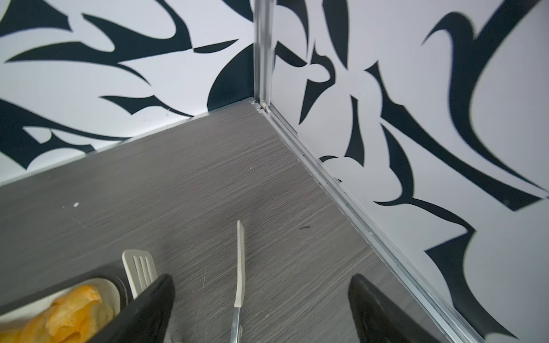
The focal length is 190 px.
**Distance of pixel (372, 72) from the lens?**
0.267 meters

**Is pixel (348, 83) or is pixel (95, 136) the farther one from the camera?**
Pixel (95, 136)

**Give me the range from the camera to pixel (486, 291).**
0.244 meters

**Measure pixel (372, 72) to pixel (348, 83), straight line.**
0.042 meters

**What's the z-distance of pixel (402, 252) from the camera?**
0.339 meters

